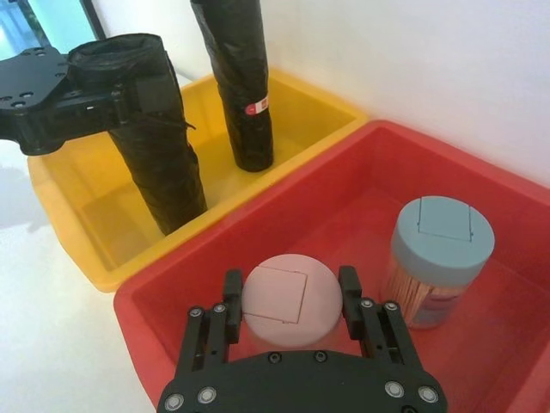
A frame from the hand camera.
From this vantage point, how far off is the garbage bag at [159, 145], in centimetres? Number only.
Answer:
22.3
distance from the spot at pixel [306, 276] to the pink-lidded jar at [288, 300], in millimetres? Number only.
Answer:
15
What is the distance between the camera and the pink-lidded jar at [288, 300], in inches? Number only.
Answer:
6.3
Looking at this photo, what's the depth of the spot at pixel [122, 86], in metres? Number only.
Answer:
0.184
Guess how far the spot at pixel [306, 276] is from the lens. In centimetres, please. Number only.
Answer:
16.5
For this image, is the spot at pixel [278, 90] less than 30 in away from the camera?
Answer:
Yes.
